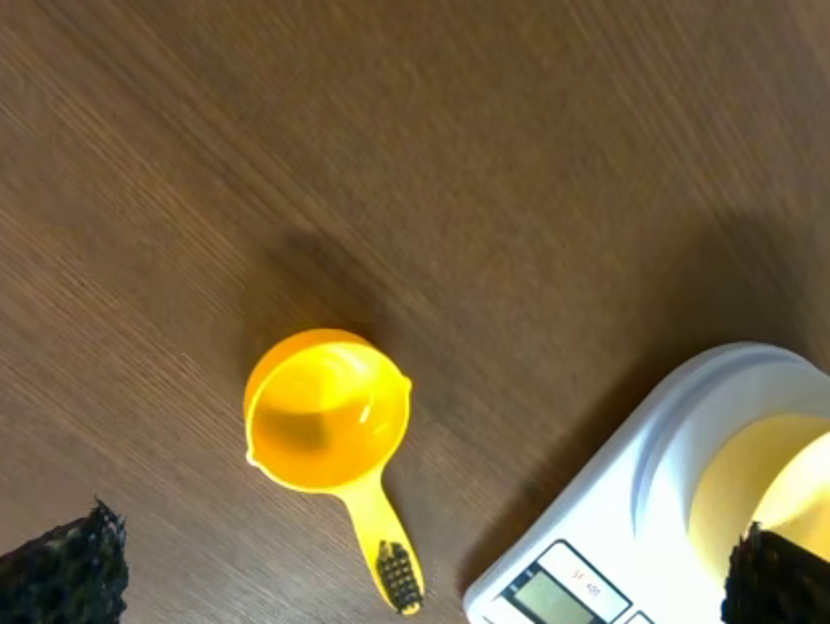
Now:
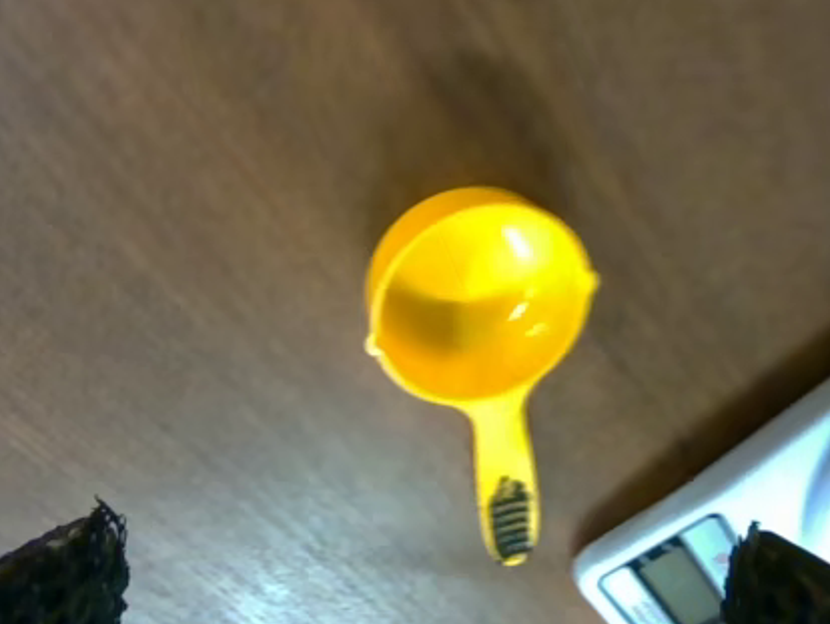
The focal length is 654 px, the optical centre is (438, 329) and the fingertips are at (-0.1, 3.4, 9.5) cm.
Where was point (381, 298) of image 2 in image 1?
[250, 422]
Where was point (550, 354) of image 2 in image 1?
[391, 442]
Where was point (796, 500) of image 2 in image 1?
[625, 515]
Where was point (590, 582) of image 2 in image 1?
[477, 616]
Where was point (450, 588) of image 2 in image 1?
out of view
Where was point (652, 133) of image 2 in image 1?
[444, 263]
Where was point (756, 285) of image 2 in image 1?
[554, 356]
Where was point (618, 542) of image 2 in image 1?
[492, 577]
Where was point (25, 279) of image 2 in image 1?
out of view
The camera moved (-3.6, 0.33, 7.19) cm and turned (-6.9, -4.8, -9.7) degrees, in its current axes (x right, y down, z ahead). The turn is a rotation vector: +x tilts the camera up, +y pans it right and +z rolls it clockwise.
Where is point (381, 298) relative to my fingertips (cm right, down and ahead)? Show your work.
In image 1: (250, 422)
Lens distortion: small
Corrected for the turn = (250, 422) rotated by (6.9, 4.8, 9.7) degrees = (303, 314)
Parallax in x = 303 - 381 = -78 px
Pixels from centre = 303 - 438 = -135 px
Depth = (focal length × move right - pixels from centre × move ahead) / parallax = (654 × (-3.6) - (-135) × 7.19) / (-78) = (-2354.4 - (-970.65)) / (-78) = -1383.75 / (-78) = 17.7 cm
Right of the camera = (x - centre x) × depth / focal length = (381 - 438) × 17.7 / 654 = -1.5 cm
Down from the camera = (y - centre y) × depth / focal length = (298 - 329) × 17.7 / 654 = -0.8 cm
From the fingertips = (right, down, depth) - fingertips = (-1.5, -0.8, 17.7) - (-0.1, 3.4, 9.5) = (-1.4, -4.2, 8.2) cm
Between the fingers? no
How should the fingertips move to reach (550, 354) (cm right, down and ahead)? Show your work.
In image 1: (391, 442)
Lens distortion: small
Corrected for the turn = (391, 442) rotated by (6.9, 4.8, 9.7) degrees = (434, 357)
Parallax in x = 434 - 550 = -116 px
Pixels from centre = 434 - 438 = -4 px
Depth = (focal length × move right - pixels from centre × move ahead) / parallax = (654 × (-3.6) - (-4) × 7.19) / (-116) = (-2354.4 - (-28.76)) / (-116) = -2325.64 / (-116) = 20.0 cm
Right of the camera = (x - centre x) × depth / focal length = (550 - 438) × 20.0 / 654 = 3.4 cm
Down from the camera = (y - centre y) × depth / focal length = (354 - 329) × 20.0 / 654 = 0.8 cm
From the fingertips = (right, down, depth) - fingertips = (3.4, 0.8, 20.0) - (-0.1, 3.4, 9.5) = (3.5, -2.6, 10.5) cm
Between the fingers? no
